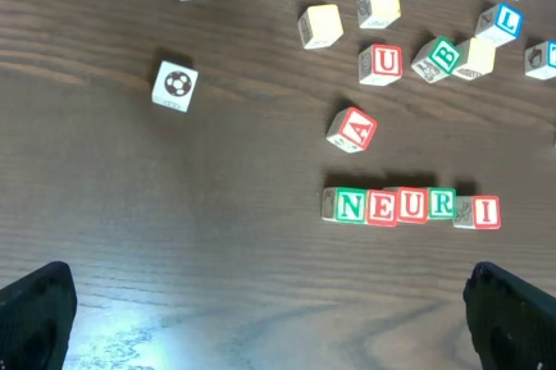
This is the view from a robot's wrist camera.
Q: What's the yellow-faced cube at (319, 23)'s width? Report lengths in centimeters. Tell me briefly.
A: It measures about 3.8 cm.
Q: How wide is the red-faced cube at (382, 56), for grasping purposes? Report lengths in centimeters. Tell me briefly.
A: Something like 3.9 cm.
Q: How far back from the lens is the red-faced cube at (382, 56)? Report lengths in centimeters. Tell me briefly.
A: That's 38.7 cm.
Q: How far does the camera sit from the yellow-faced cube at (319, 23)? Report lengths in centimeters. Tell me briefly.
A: 37.5 cm.
